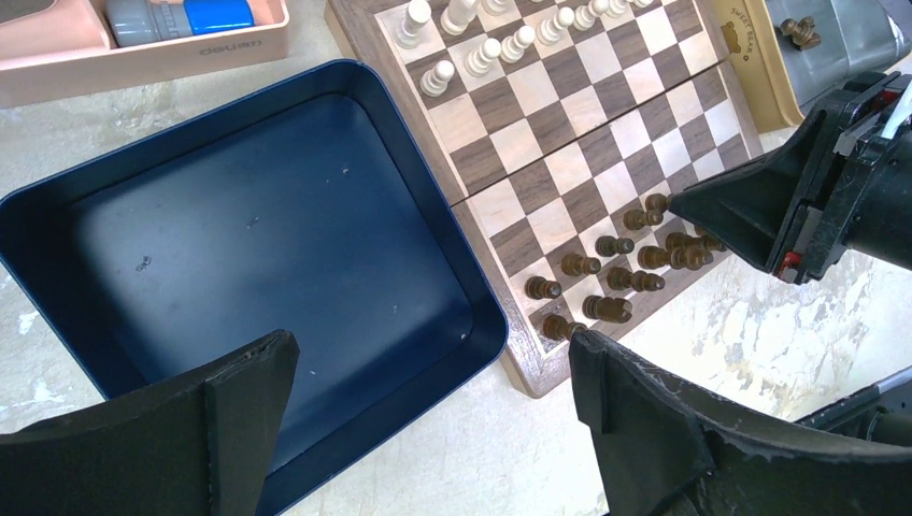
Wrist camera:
For the fingers to line up with the board near (521, 145), the hand should shift 5 cm right.
The gap between the jaw tips and the dark pawn near (612, 246) is about 20 cm.
From where the picture was taken, the board near (521, 145) is about 31 cm away.
